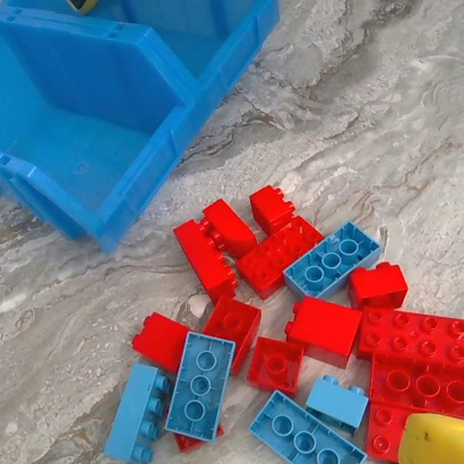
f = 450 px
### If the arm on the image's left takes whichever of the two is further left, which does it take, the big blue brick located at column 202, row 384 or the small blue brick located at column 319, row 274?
the big blue brick

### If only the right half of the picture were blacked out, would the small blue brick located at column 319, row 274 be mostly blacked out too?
yes

